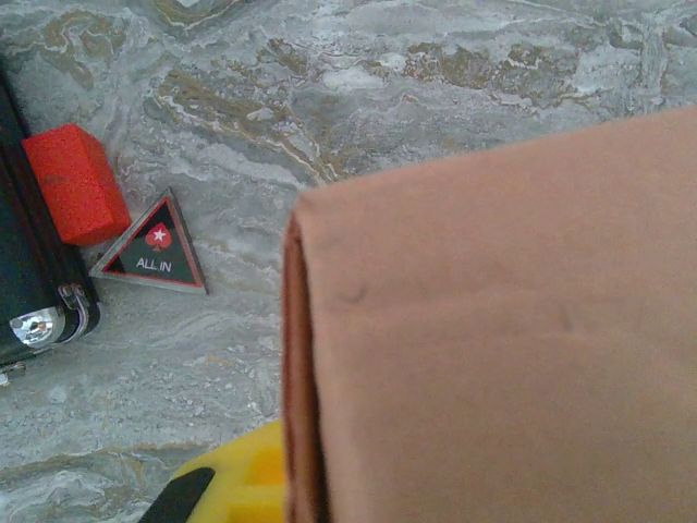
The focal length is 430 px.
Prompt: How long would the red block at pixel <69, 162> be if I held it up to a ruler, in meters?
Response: 0.064 m

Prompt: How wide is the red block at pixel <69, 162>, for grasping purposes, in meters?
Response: 0.038 m

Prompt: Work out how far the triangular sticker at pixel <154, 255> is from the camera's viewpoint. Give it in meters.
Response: 0.253 m

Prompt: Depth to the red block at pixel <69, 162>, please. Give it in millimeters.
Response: 230 mm

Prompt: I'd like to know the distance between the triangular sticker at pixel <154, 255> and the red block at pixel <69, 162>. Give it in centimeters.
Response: 6.6 cm

